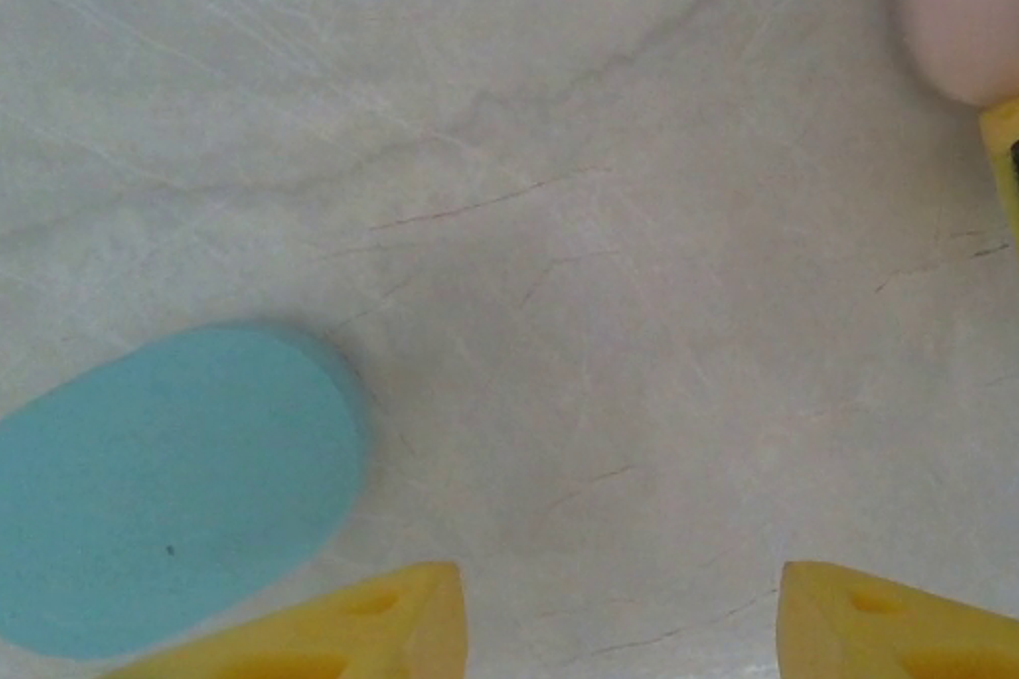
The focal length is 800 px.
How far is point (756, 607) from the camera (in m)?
0.160
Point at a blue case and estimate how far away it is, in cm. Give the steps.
Position in the image: (163, 485)
Opposite edges: (96, 369), (224, 606)
Size in pixels = √((224 − 96)² + (606 − 369)²) = 269 px
Real size ≈ 3.9 cm
Depth = focal length × real size ÷ size in pixels = 800 × 3.9 ÷ 269 = 11.6 cm
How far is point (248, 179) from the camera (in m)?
0.138
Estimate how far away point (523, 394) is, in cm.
14.9
